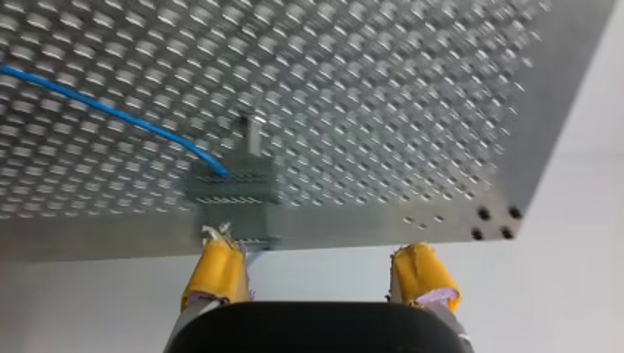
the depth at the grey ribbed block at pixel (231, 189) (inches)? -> Approx. 9.1 in.
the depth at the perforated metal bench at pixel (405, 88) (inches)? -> Approx. 12.9 in.
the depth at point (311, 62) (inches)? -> Approx. 12.1 in.
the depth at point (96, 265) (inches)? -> Approx. 17.9 in.
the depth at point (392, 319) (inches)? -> Approx. 3.1 in.
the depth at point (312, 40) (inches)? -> Approx. 11.7 in.
